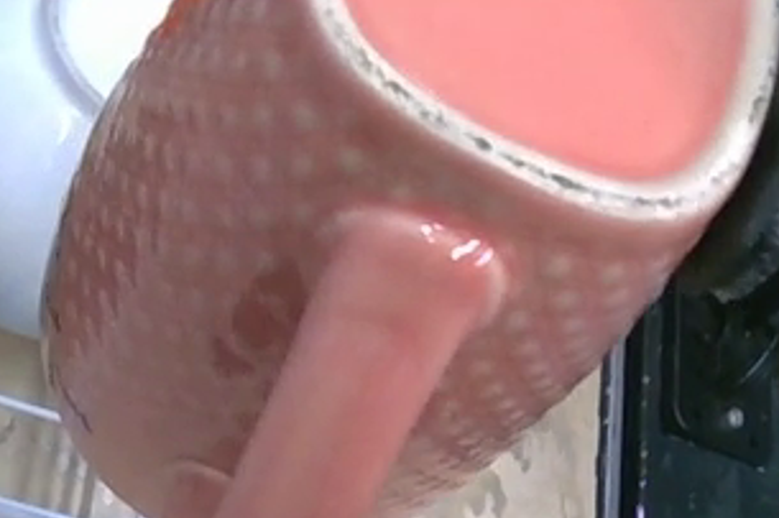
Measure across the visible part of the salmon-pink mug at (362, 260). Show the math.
Actual size ≈ 6.0 cm
Opposite edges: (141, 60), (537, 418)
Size in the image = √((537 - 141)² + (418 - 60)²) = 534 px
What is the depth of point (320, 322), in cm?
10.6
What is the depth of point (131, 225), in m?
0.13
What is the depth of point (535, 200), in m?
0.10
